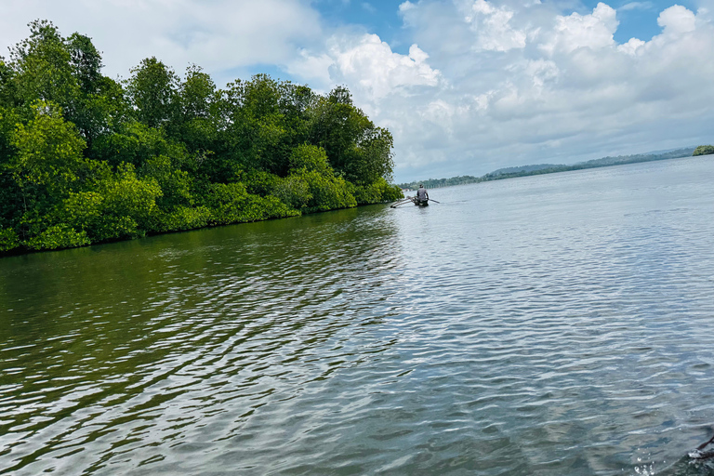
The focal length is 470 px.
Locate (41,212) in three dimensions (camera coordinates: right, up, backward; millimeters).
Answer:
(-33913, 2747, -50875)

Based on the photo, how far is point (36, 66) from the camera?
54.4 m

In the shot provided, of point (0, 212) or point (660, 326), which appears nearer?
point (660, 326)

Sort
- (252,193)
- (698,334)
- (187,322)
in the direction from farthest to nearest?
(252,193)
(187,322)
(698,334)

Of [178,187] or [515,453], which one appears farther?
[178,187]

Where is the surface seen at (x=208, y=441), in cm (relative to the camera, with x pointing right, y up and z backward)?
(-225, -308, -718)

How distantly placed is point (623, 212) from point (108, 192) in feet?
170

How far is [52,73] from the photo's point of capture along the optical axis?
178 ft

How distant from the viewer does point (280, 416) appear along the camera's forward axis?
7.83m

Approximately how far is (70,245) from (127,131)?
1838cm

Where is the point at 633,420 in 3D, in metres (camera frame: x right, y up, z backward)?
(3.89, -2.57, -6.66)

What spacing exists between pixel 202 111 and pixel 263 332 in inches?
2929

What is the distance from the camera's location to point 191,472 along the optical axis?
249 inches

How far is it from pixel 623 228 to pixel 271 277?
20.0 meters

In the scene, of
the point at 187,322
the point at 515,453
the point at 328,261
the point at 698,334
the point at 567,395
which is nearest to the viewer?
the point at 515,453

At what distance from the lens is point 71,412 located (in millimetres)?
8688

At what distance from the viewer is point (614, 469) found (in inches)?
221

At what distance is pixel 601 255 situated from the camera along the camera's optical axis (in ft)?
64.6

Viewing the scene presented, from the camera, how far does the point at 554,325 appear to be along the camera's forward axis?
443 inches

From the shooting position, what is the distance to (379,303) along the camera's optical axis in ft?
49.6

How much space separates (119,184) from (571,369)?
56820 millimetres

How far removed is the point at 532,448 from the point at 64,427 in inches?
297

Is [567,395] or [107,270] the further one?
[107,270]
